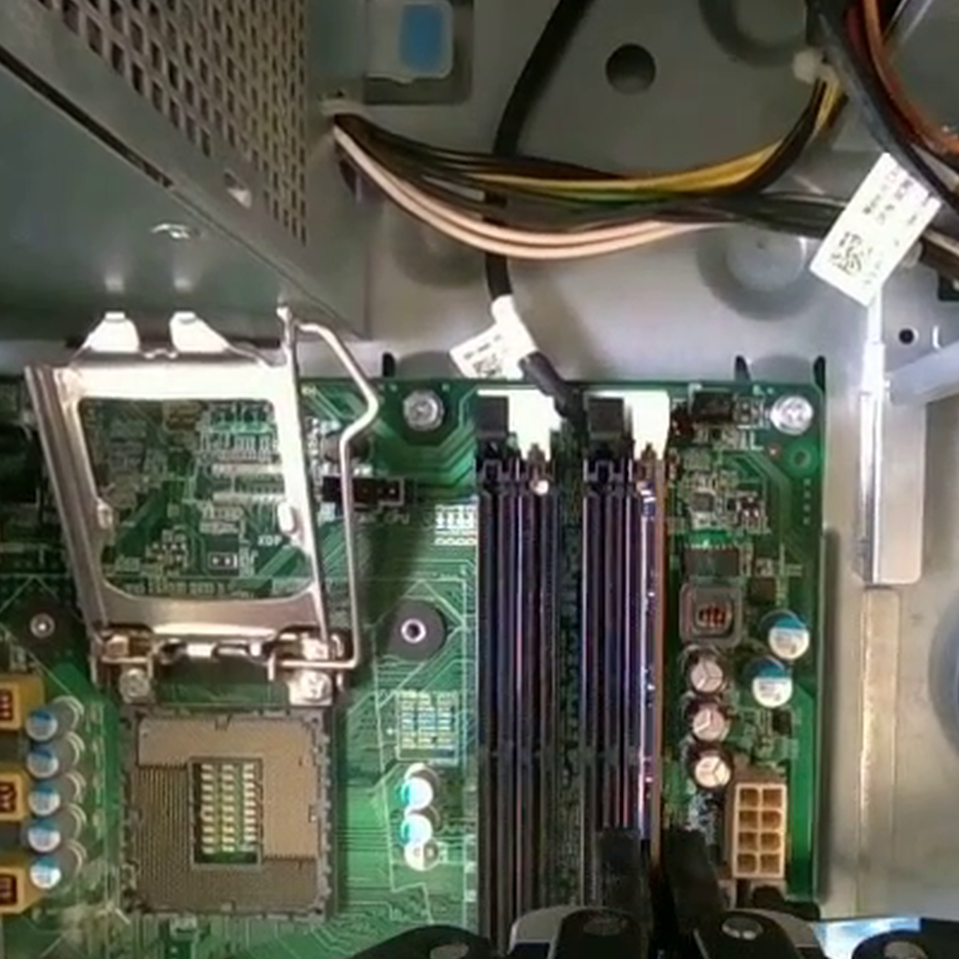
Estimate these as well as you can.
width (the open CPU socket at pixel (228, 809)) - 4.0 centimetres
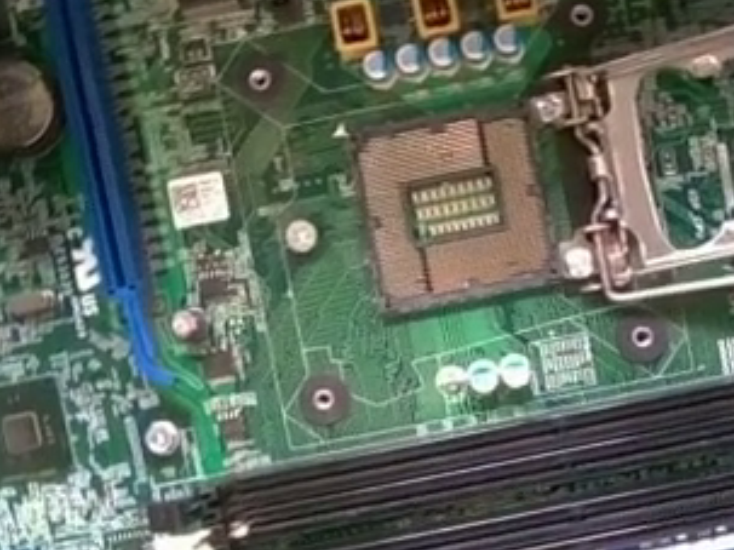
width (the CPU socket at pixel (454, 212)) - 4.0 centimetres
